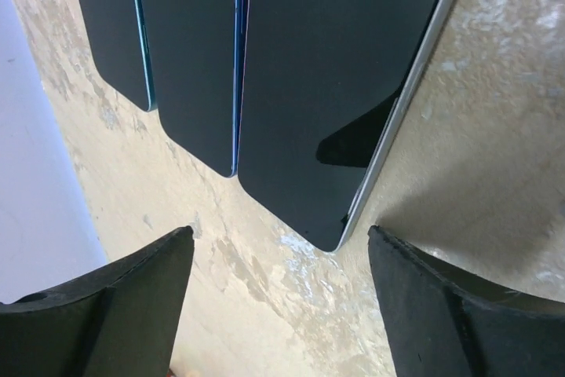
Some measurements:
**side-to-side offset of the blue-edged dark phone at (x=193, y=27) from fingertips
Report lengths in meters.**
Left by 0.040 m

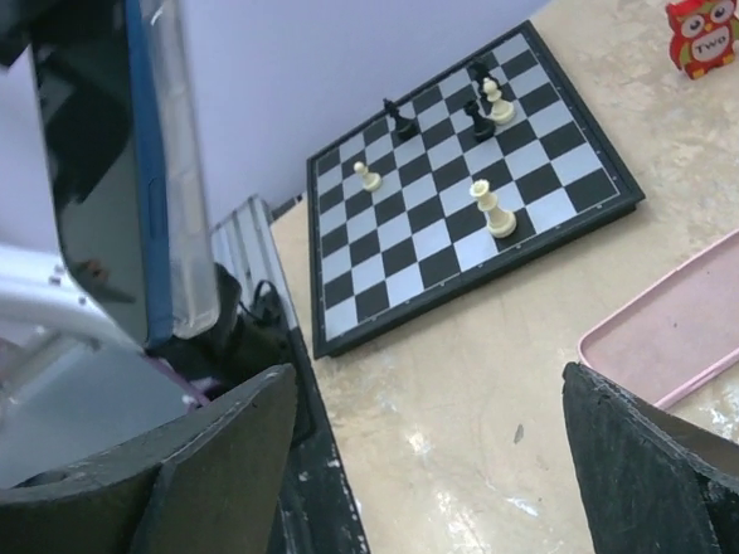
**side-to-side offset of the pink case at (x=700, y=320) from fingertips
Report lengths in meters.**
Right by 0.183 m

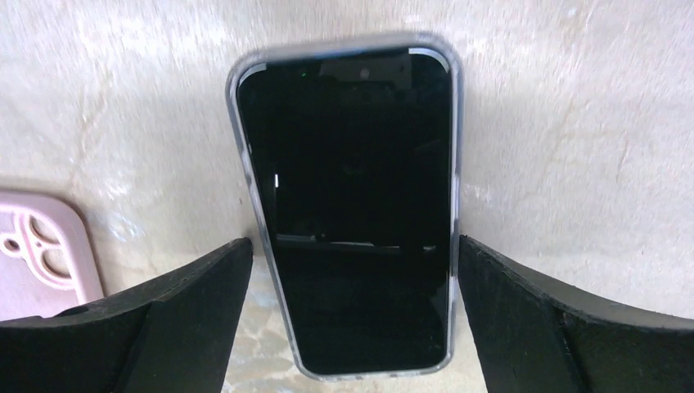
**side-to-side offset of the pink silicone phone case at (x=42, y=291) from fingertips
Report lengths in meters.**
Left by 0.139 m

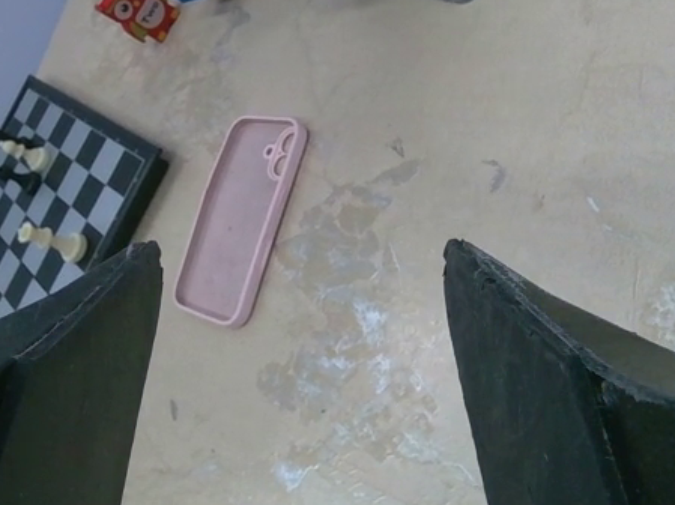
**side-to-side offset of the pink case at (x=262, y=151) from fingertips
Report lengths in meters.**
Left by 0.028 m

